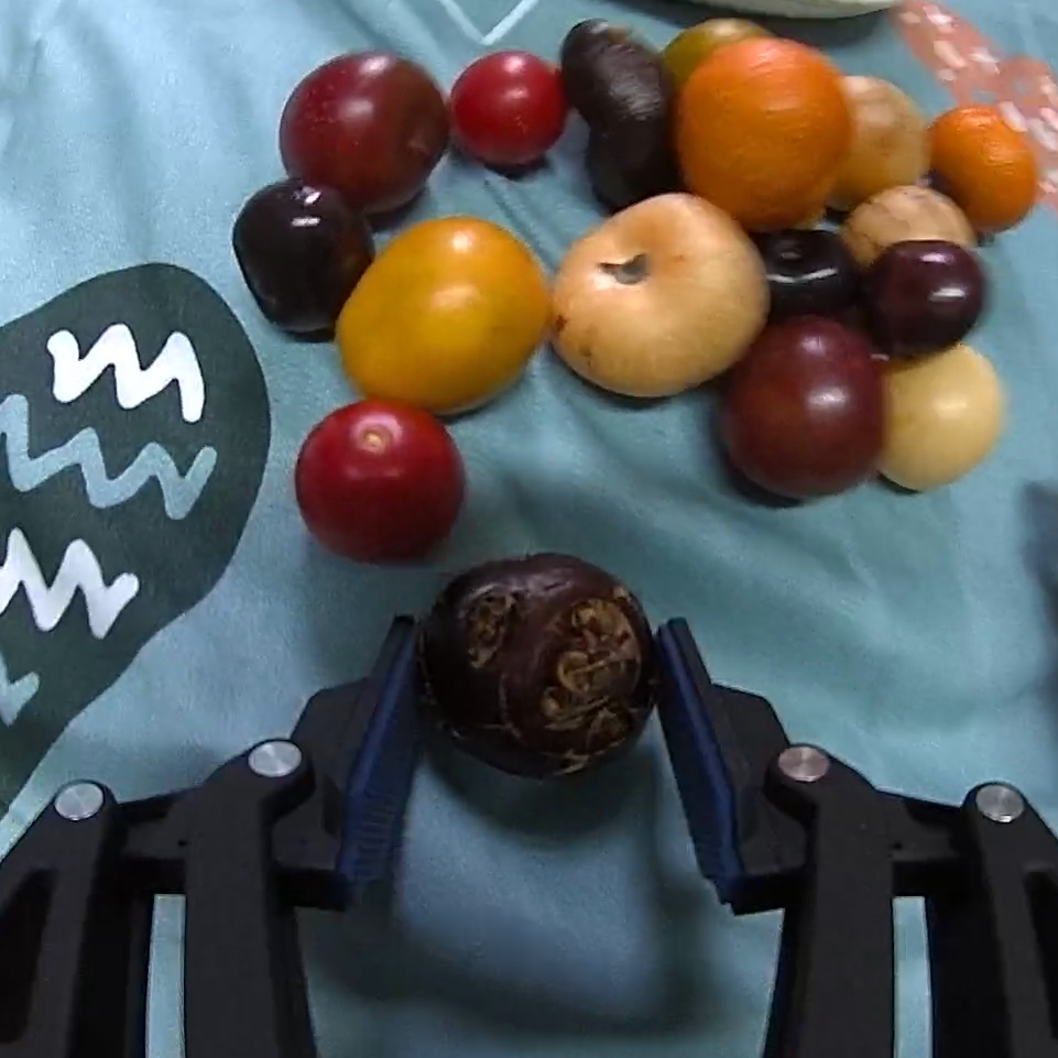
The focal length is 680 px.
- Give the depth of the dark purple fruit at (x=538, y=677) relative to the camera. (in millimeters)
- 102 millimeters.
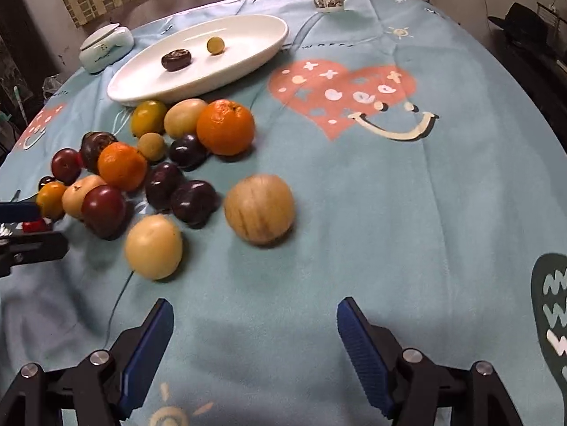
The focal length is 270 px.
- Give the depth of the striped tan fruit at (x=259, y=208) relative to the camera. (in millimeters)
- 144 millimeters.
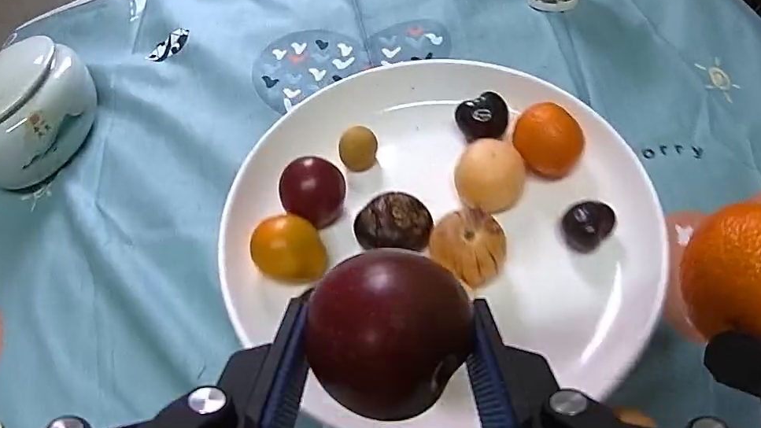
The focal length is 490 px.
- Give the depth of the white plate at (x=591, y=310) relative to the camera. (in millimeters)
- 248 millimeters.
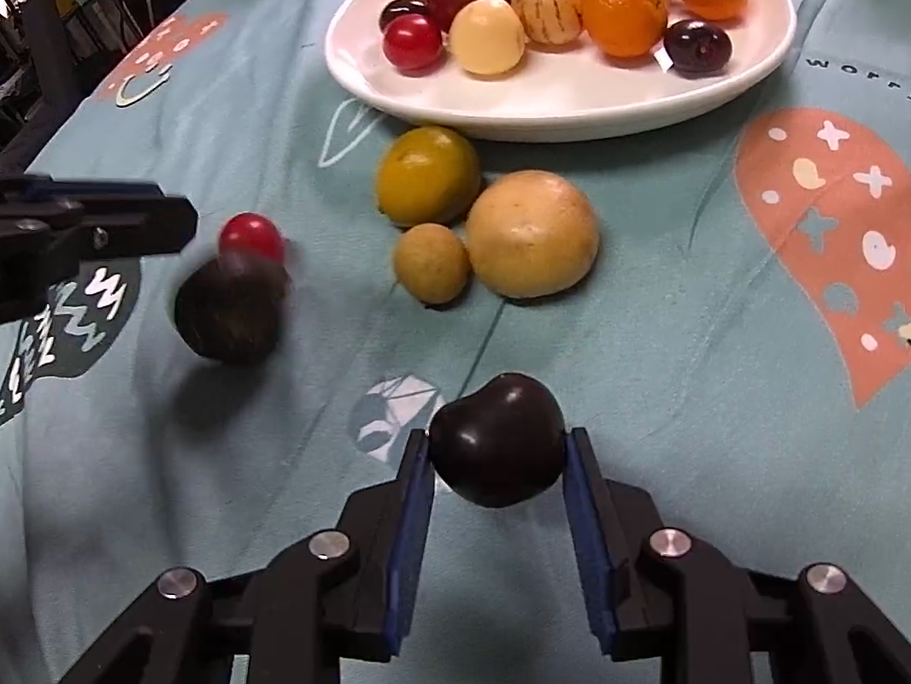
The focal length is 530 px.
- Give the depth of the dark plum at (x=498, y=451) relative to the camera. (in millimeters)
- 108 millimeters.
